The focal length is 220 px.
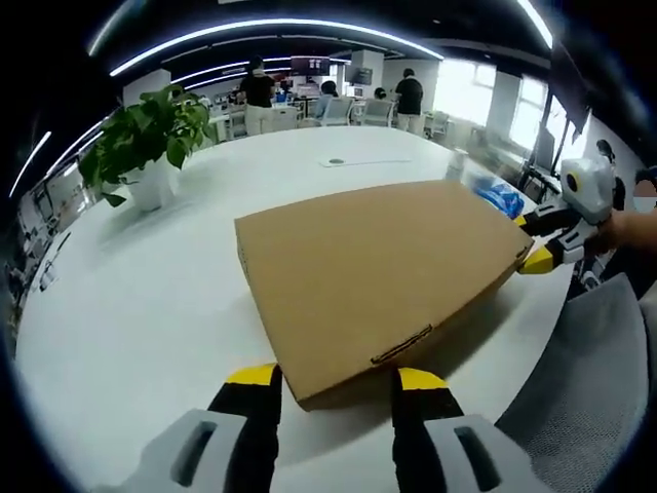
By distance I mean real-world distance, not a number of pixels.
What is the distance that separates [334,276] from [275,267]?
37 mm

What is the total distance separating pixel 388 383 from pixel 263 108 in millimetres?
2824

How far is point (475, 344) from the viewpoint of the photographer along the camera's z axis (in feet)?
0.635

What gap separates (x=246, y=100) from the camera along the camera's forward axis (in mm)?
1787

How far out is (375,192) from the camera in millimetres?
200

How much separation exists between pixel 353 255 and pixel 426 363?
0.132 meters

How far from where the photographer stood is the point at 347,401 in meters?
0.159

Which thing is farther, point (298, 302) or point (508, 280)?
point (508, 280)

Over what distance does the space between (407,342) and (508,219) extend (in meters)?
0.224

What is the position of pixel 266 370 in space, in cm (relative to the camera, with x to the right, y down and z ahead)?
(-3.6, 5.1, 9.6)

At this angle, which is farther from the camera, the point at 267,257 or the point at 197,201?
the point at 197,201

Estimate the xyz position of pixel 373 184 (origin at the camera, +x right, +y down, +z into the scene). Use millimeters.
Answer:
(75, -180, 440)

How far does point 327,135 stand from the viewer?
0.787 meters

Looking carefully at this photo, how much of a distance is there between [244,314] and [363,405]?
149 millimetres

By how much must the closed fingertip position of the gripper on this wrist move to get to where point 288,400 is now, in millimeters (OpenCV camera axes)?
(-40, 62, 32)

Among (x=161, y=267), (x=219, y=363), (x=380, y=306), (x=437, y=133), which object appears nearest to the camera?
(x=380, y=306)

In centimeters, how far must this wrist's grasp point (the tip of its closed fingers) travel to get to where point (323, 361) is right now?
3.3

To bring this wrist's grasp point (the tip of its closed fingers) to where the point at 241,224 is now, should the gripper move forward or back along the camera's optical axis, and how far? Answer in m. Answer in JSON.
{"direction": "forward", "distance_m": 0.039}

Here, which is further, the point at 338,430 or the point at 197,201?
the point at 197,201

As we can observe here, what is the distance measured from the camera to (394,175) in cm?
49.1

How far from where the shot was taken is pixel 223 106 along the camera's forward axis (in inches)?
132.41

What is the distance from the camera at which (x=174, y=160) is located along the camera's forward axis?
28.9 cm

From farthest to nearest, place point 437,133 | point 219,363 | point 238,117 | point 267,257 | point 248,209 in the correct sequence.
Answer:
point 437,133 > point 238,117 > point 248,209 > point 219,363 > point 267,257

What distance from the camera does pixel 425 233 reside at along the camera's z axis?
0.532ft

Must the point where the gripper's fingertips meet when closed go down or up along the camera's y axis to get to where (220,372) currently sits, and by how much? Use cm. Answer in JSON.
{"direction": "down", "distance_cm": 4.8}

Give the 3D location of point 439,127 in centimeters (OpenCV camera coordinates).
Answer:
(211.9, -292.8, 346.8)

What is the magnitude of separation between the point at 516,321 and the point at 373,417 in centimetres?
22.5
